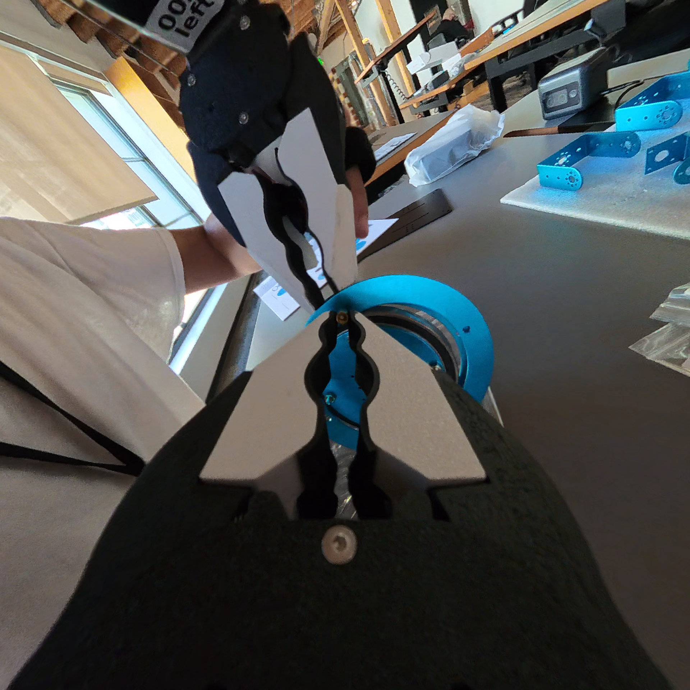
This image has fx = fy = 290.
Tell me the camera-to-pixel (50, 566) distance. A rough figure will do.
18 centimeters
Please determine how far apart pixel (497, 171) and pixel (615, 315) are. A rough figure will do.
37 centimeters
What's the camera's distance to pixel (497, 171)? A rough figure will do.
45 centimeters
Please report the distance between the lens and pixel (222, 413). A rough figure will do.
8 centimeters
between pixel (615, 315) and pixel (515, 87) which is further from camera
Pixel (515, 87)
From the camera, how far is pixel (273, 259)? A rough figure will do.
16 centimeters
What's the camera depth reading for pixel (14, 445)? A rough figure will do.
20 centimeters
